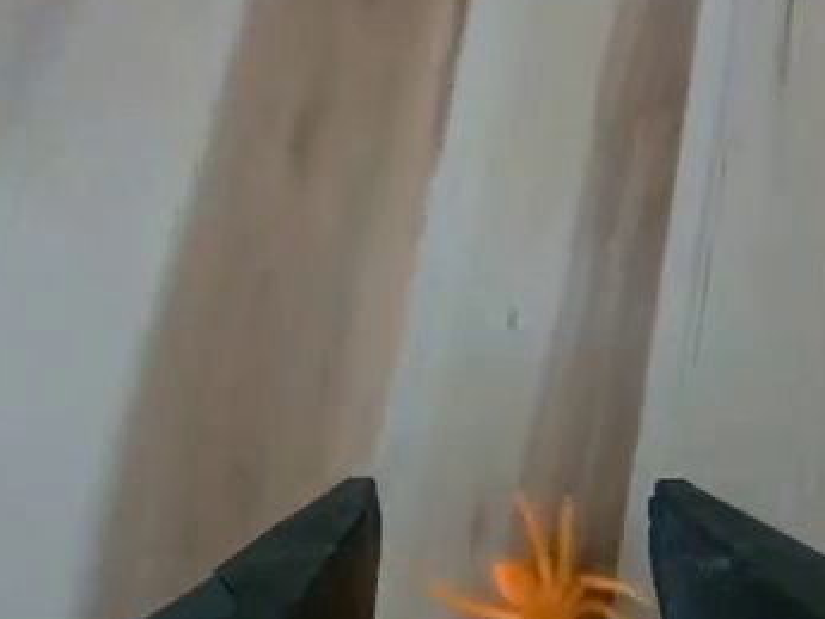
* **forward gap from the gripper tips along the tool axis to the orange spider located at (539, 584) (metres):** 0.012
